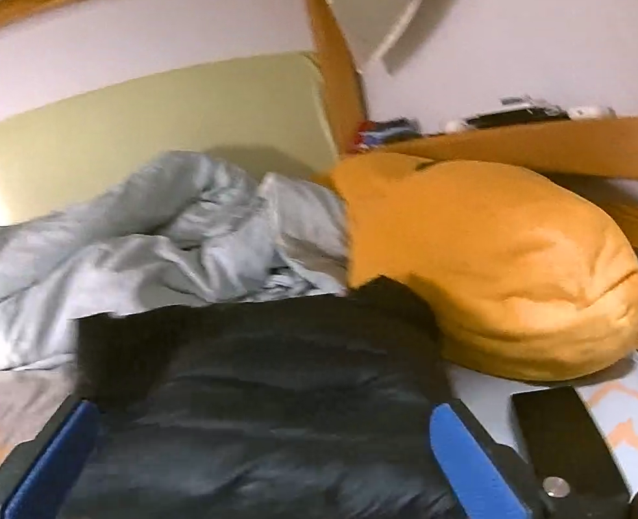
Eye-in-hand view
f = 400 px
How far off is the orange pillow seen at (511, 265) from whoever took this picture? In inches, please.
12.5 inches
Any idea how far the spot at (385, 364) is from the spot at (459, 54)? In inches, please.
24.4 inches
